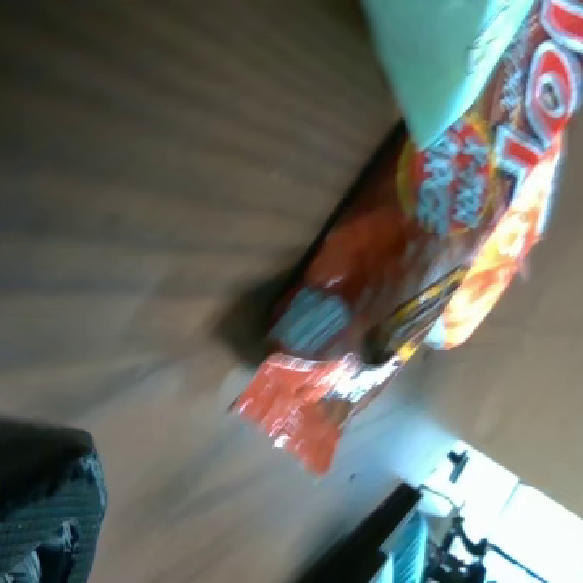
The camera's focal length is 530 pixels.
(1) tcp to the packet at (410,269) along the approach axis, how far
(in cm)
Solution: About 4.3cm, forward only.
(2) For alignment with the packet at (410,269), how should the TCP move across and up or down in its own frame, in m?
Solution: Go 0.016m to the right and 0.022m up.
